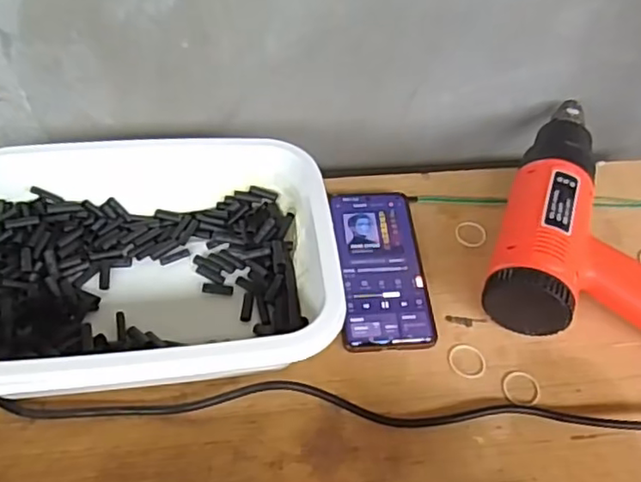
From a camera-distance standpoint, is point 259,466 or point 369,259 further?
point 369,259

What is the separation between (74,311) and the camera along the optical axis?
0.488 m

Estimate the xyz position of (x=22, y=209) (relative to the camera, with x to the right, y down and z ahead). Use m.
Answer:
(-0.247, -0.027, 0.521)

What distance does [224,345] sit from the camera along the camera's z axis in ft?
1.472

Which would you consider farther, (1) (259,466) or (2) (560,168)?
(2) (560,168)

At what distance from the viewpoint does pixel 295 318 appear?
0.489 m

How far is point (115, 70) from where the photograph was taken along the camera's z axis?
574mm

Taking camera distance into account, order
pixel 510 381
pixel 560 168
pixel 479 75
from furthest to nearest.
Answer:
1. pixel 479 75
2. pixel 560 168
3. pixel 510 381

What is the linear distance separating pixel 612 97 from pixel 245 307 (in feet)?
1.550

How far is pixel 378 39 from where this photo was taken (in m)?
0.583

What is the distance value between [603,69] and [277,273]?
41.9 centimetres

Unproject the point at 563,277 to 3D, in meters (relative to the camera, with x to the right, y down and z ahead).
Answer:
(0.187, 0.028, 0.473)

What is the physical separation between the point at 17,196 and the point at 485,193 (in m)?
0.429

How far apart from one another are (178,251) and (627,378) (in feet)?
1.255

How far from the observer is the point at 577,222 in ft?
1.695

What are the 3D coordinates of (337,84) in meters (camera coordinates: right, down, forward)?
(0.017, -0.155, 0.609)

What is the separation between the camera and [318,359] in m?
0.497

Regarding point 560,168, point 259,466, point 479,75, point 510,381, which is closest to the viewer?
point 259,466

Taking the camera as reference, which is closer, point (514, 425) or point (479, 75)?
point (514, 425)

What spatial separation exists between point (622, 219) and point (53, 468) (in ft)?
1.765

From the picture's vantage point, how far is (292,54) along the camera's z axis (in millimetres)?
578

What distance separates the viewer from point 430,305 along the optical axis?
524mm

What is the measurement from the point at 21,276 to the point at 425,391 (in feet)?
1.071
